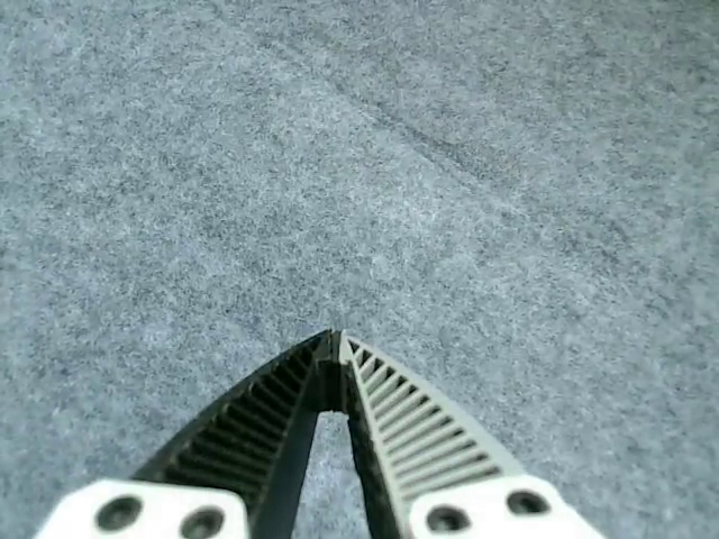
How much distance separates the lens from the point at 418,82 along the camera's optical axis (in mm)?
188

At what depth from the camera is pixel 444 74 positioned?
0.190 meters

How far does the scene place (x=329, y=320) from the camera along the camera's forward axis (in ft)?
0.538

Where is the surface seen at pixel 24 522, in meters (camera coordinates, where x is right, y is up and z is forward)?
(-0.090, -0.071, 0.139)

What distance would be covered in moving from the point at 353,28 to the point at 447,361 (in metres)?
0.127

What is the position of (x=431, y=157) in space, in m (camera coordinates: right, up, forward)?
(0.028, 0.036, 0.178)

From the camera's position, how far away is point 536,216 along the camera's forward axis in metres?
0.178

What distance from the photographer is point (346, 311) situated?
0.543 feet

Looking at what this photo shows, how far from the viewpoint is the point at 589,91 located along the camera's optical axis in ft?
0.645

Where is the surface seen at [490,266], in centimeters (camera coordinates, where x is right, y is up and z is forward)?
(4.7, -0.2, 17.5)

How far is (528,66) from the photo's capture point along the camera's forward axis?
195mm

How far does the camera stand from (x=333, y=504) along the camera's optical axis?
15.1 cm

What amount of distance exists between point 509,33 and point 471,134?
49 millimetres

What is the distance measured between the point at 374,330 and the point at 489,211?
5.8 centimetres

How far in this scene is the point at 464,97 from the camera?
18.8cm

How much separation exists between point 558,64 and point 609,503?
156mm

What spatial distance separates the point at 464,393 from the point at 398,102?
10.4 cm

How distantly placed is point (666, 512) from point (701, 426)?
0.031 m
